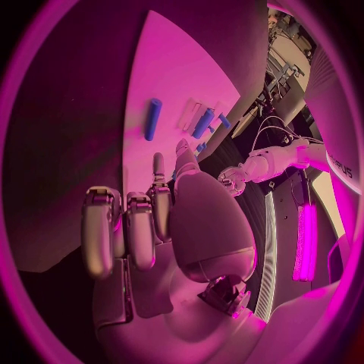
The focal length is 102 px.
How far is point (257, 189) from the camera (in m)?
2.307
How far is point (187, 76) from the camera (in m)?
0.113
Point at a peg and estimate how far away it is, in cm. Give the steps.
Pixel: (154, 120)
Edges: (147, 139), (157, 98)
Apparent span = sqrt((157 - 147)^2 + (139 - 98)^2) = 42 px
Real span: about 4.8 cm
Depth = focal length * real span / apparent span = 102 * 4.8 / 42 = 11.7 cm
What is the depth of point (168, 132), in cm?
18.8
